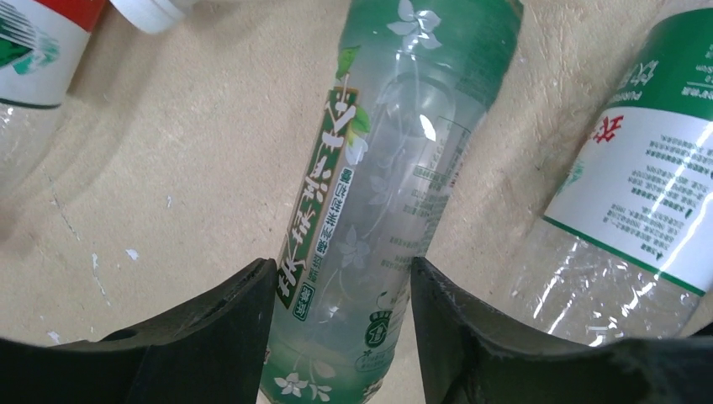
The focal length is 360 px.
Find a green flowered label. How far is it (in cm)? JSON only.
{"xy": [387, 193], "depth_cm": 12.0}
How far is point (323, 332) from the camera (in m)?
0.13
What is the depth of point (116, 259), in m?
0.20
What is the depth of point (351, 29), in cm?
12.1
